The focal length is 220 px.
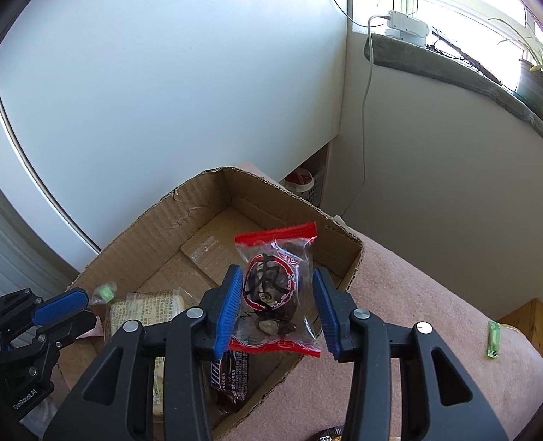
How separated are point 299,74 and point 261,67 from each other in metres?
0.101

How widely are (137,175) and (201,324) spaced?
21.5 centimetres

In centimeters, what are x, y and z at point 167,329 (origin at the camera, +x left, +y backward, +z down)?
(4.0, -7.0, 4.3)

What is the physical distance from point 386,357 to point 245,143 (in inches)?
13.36

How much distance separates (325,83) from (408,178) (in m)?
0.320

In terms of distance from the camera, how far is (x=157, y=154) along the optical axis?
0.741 feet

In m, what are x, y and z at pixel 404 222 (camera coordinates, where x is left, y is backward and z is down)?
(-0.400, -0.567, 0.007)

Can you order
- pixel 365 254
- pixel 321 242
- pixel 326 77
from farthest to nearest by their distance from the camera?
pixel 326 77
pixel 365 254
pixel 321 242

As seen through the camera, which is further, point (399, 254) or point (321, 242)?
point (399, 254)

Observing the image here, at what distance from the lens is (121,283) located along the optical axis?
175 millimetres

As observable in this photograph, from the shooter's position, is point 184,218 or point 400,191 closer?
point 184,218

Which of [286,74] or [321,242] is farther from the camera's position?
[286,74]

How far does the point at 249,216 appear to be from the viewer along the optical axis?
0.239m

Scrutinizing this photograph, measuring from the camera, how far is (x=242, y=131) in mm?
316

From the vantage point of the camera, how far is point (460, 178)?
0.371 meters

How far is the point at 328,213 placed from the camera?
2.667 ft

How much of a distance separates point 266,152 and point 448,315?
377mm

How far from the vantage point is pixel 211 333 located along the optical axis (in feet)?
0.227

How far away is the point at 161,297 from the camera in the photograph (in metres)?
0.150

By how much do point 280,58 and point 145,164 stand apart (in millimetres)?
261

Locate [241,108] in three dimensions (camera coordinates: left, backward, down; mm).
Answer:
(45, -289, -164)

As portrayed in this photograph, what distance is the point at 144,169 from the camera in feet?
0.724

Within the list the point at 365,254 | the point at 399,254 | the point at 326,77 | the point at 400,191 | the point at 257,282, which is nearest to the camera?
the point at 257,282
